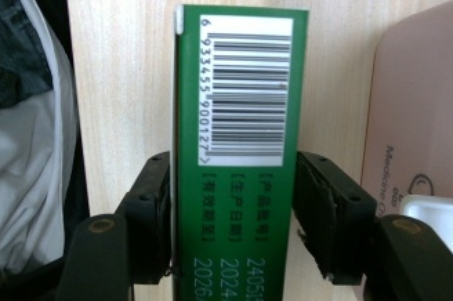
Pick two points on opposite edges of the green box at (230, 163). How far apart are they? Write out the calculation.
Actual span: about 3.0 cm
Endpoints: (172, 162), (295, 166)
Apparent span = sqrt((295 - 172)^2 + (166 - 162)^2) = 123 px
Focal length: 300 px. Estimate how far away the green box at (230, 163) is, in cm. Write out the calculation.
Distance = focal length * actual span / apparent span = 300 * 3.0 / 123 = 7.3 cm
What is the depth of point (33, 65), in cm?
23.2
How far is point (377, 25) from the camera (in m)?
0.190
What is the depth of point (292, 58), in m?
0.068
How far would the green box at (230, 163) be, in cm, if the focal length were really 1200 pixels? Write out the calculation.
Distance = focal length * actual span / apparent span = 1200 * 3.0 / 123 = 29.3 cm
